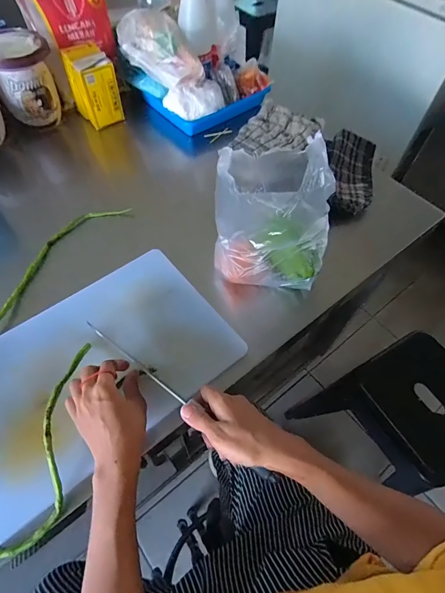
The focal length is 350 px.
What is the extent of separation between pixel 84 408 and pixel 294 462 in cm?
21.9

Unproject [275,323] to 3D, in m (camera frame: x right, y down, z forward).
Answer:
(0.089, 0.045, 0.576)

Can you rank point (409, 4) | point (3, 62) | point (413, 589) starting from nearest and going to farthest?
point (413, 589) → point (3, 62) → point (409, 4)

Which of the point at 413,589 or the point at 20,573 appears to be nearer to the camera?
the point at 413,589

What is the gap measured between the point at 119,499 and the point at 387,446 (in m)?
0.725

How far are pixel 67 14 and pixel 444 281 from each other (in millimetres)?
1573

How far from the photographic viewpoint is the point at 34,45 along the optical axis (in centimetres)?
65.1

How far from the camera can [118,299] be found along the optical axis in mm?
505

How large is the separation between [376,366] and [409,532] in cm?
63.9

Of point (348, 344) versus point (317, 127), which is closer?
point (317, 127)

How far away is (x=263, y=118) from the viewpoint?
2.434ft

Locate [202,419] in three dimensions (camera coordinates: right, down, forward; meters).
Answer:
(-0.021, 0.126, 0.353)

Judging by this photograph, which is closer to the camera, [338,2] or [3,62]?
[3,62]

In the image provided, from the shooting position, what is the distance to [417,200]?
2.200 ft

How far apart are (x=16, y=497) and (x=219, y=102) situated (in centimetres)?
74.5

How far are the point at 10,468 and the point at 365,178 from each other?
28.68 inches

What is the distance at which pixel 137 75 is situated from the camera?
74.2 centimetres

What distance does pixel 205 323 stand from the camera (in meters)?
0.495

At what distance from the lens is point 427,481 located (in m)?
0.750

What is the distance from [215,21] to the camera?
705 millimetres

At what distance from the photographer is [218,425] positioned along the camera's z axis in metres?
0.337

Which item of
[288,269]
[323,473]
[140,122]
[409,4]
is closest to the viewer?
[323,473]

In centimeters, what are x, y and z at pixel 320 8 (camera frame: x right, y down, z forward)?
(51.2, -149.9, 179.5)
